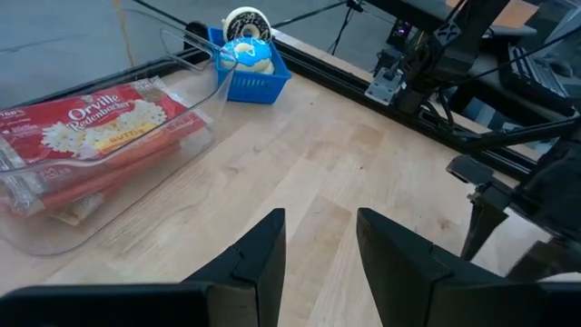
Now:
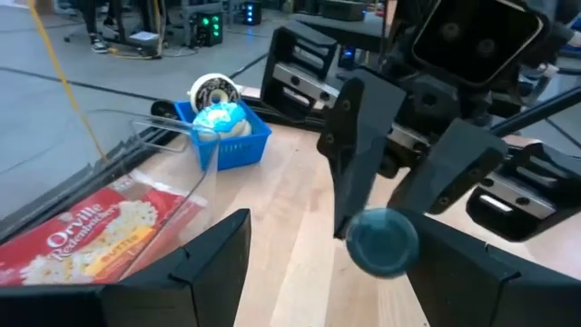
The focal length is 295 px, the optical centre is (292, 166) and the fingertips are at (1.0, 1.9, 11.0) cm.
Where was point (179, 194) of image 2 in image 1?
[189, 107]
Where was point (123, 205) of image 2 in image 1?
[138, 103]
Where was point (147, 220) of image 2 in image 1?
[156, 120]
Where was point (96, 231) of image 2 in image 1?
[110, 116]
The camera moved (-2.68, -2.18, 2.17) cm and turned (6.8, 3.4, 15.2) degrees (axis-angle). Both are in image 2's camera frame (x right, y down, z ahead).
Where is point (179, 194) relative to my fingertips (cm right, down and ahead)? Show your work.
Match in image 1: (189, 107)
Lens distortion: small
Corrected for the turn = (189, 107) rotated by (-6.8, -3.4, -15.2) degrees = (163, 173)
Parallax in y = 173 − 194 = -21 px
Pixels from centre = 173 − 166 = 7 px
Depth = (focal length × move down − pixels from centre × move ahead) ÷ parallax = (295 × (-2.18) − 7 × 2.17) ÷ (-21) = (-643.1 − 15.19) ÷ (-21) = -658.29 ÷ (-21) = 31.3 cm
Right of the camera = (x − centre x) × depth ÷ focal length = (179 − 292) × 31.3 ÷ 295 = -12.0 cm
Down from the camera = (y − centre y) × depth ÷ focal length = (194 − 166) × 31.3 ÷ 295 = 3.0 cm
Offset = (right, down, depth) − fingertips = (-12.0, 3.0, 31.3) − (1.0, 1.9, 11.0) = (-13.0, 1.1, 20.3) cm
Between the fingers? no
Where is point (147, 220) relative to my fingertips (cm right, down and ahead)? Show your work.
Match in image 1: (156, 120)
Lens distortion: small
Corrected for the turn = (156, 120) rotated by (-6.8, -3.4, -15.2) degrees = (132, 195)
Parallax in y = 195 − 220 = -25 px
Pixels from centre = 195 − 166 = 29 px
Depth = (focal length × move down − pixels from centre × move ahead) ÷ parallax = (295 × (-2.18) − 29 × 2.17) ÷ (-25) = (-643.1 − 62.93) ÷ (-25) = -706.03 ÷ (-25) = 28.2 cm
Right of the camera = (x − centre x) × depth ÷ focal length = (147 − 292) × 28.2 ÷ 295 = -13.9 cm
Down from the camera = (y − centre y) × depth ÷ focal length = (220 − 166) × 28.2 ÷ 295 = 5.2 cm
Offset = (right, down, depth) − fingertips = (-13.9, 5.2, 28.2) − (1.0, 1.9, 11.0) = (-14.9, 3.3, 17.2) cm
Between the fingers? no
